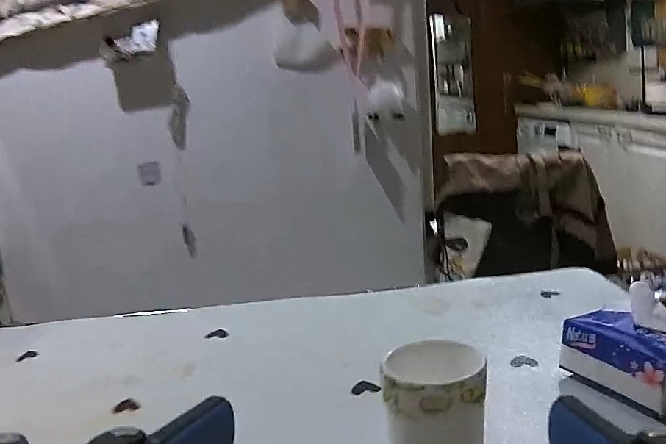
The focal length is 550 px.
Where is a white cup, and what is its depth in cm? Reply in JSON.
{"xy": [431, 382], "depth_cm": 30.9}
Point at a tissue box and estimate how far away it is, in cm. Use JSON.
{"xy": [651, 369], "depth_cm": 40.8}
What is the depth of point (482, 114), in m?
3.432
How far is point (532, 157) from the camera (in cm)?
136.4
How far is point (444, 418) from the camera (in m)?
0.313
